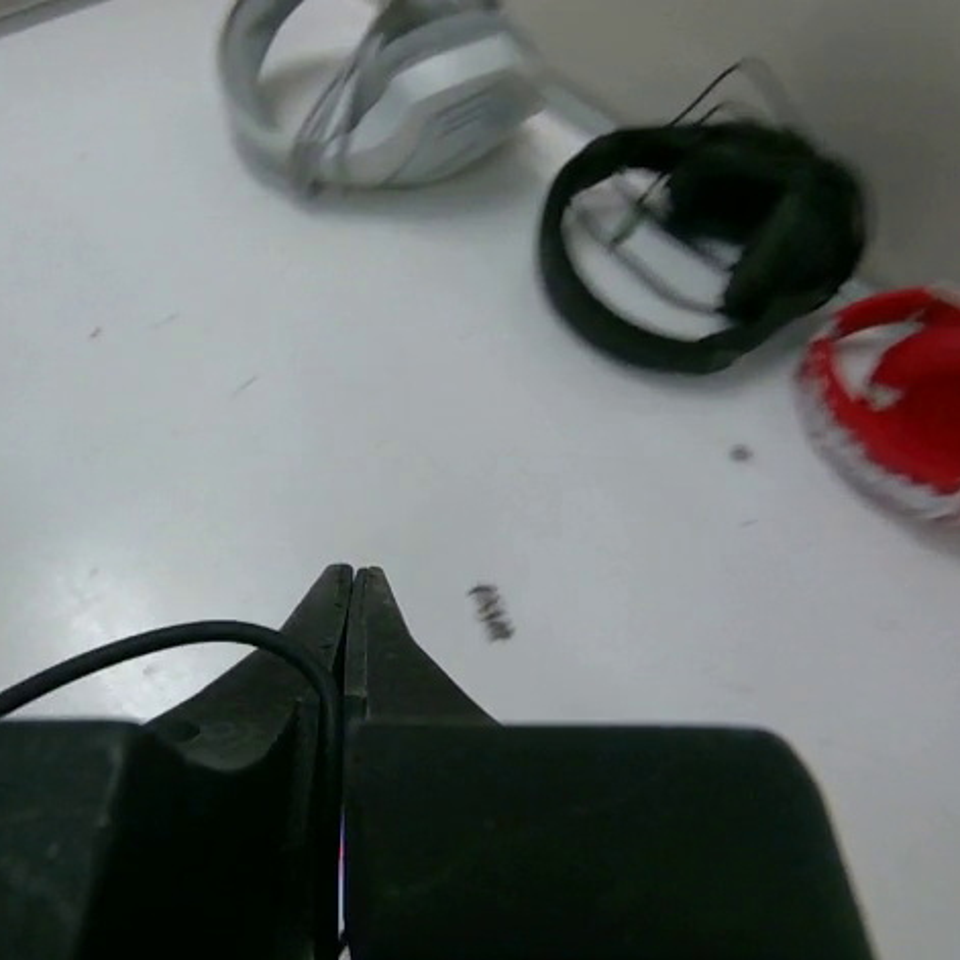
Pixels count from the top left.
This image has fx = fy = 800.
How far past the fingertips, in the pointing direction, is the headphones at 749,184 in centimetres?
It's 33.9cm.
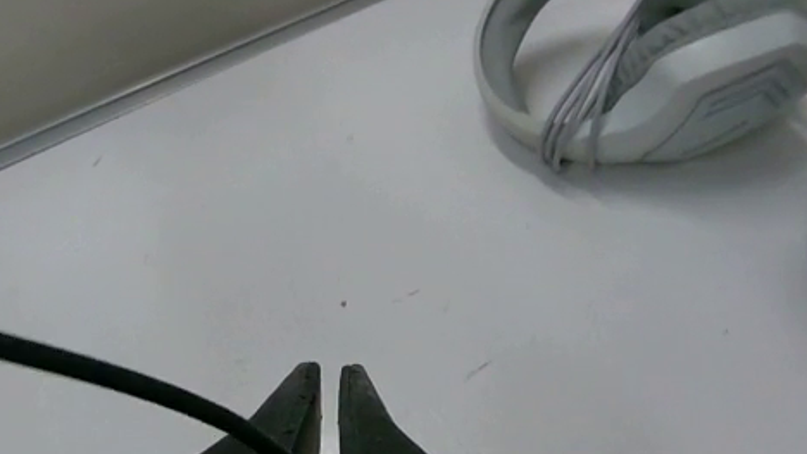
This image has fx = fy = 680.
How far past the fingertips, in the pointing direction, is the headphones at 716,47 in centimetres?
It's 23.7cm.
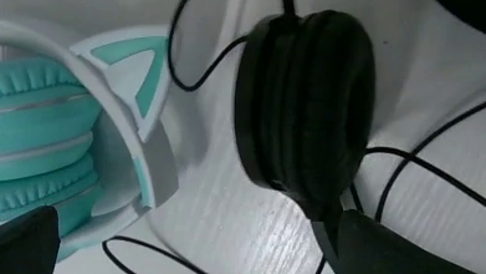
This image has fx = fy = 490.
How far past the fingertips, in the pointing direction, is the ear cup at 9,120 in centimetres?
It's 6.0cm.
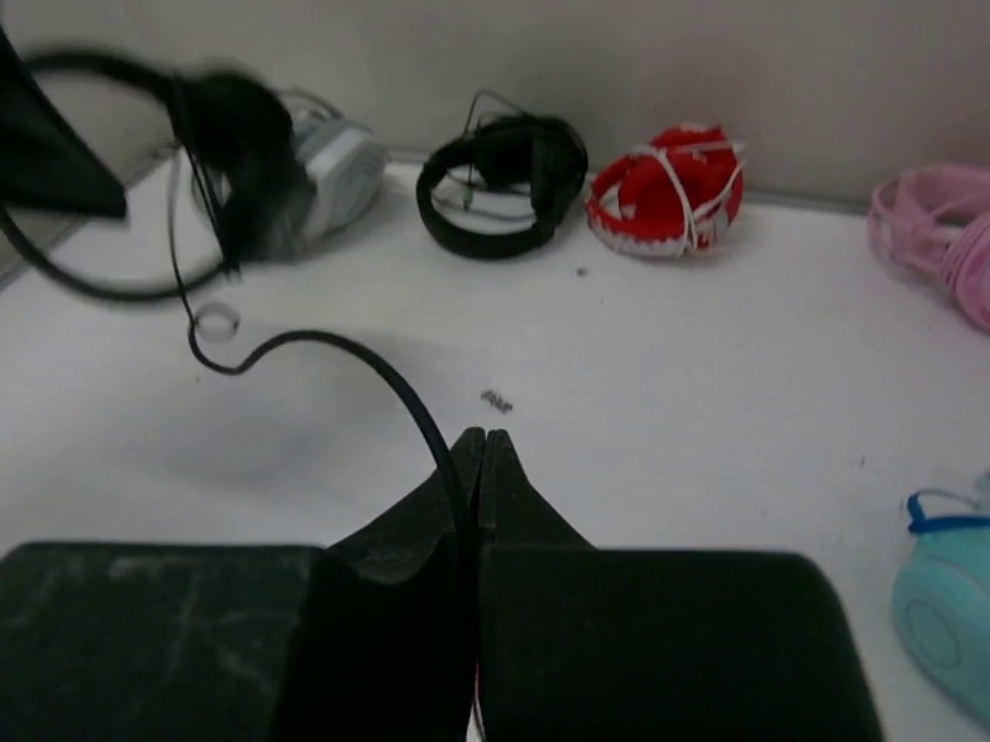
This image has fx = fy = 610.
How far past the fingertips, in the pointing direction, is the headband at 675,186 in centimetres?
It's 38.3cm.
